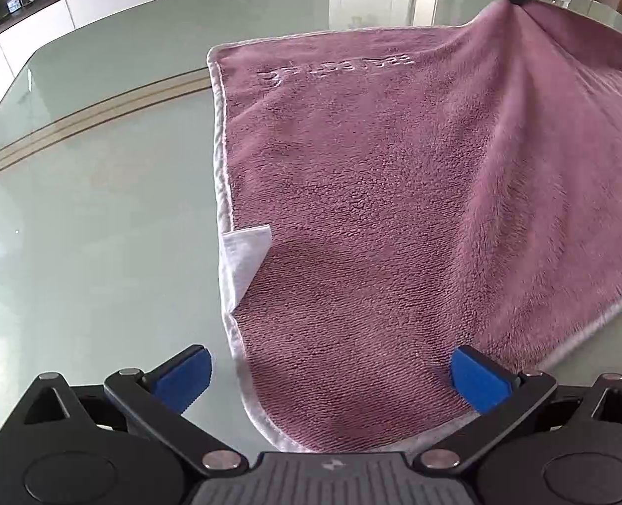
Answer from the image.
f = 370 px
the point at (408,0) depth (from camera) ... 0.37 m
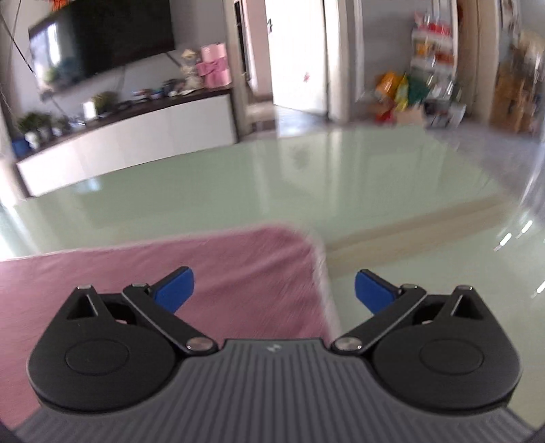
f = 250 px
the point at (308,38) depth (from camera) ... 1.83 m
